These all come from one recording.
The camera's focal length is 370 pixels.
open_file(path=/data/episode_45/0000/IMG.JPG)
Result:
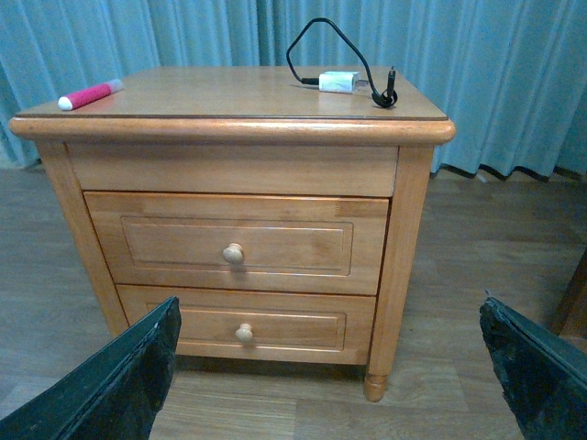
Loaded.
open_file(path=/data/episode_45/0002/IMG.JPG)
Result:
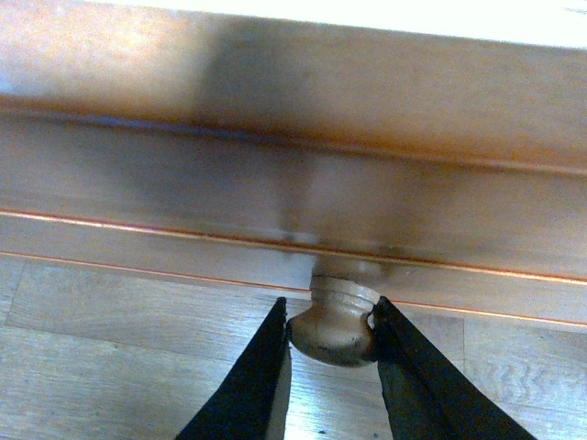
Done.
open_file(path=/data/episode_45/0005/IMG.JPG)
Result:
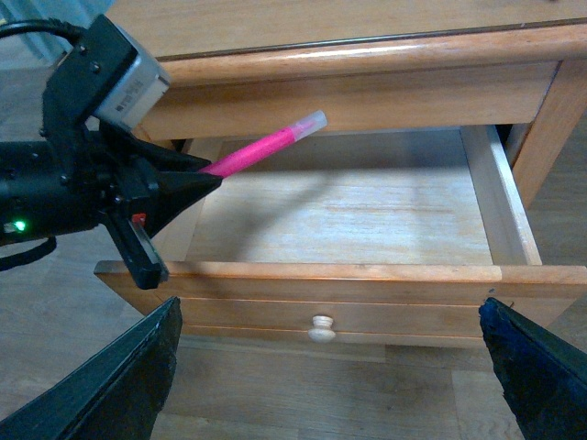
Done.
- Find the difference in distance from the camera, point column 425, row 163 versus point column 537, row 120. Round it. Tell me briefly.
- by 13 centimetres
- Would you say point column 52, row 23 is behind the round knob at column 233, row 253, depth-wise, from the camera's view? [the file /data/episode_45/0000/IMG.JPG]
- yes
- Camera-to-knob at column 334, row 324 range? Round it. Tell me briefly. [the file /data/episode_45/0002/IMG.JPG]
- 9 centimetres.
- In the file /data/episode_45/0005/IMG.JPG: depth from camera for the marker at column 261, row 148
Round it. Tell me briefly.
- Maybe 31 centimetres.
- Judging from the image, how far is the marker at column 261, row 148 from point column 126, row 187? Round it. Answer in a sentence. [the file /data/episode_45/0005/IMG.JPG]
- They're about 12 centimetres apart.
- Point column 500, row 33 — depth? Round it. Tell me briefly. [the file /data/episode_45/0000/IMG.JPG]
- Roughly 115 centimetres from the viewpoint.
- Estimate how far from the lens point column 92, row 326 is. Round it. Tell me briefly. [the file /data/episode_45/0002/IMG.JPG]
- Roughly 42 centimetres.
